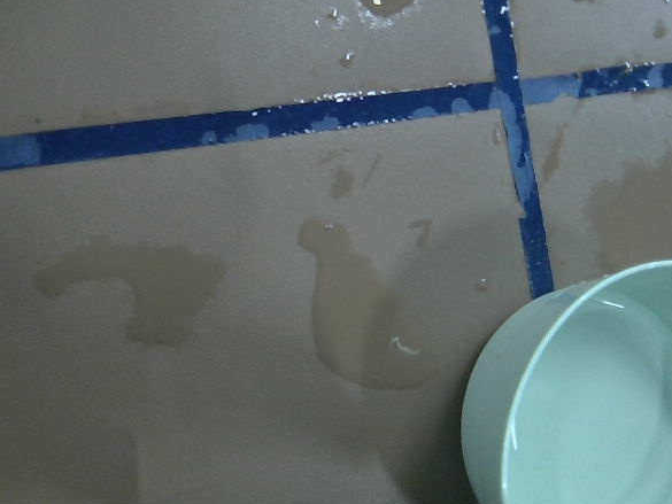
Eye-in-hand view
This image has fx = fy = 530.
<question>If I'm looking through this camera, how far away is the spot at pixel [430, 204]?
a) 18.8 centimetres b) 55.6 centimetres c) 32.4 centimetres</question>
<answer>a</answer>
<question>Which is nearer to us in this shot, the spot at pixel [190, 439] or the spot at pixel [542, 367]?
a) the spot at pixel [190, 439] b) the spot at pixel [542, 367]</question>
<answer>a</answer>
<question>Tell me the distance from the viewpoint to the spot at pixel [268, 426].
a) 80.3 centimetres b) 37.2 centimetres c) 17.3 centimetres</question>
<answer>c</answer>
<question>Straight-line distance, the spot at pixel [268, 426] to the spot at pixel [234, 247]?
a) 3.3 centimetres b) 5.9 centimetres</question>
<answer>b</answer>
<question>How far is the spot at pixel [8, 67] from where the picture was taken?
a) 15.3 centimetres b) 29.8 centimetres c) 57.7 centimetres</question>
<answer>a</answer>
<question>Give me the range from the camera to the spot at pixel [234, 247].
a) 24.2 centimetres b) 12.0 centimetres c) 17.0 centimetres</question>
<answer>c</answer>
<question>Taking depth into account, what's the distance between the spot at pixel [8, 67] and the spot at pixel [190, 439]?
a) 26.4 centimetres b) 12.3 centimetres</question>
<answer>b</answer>
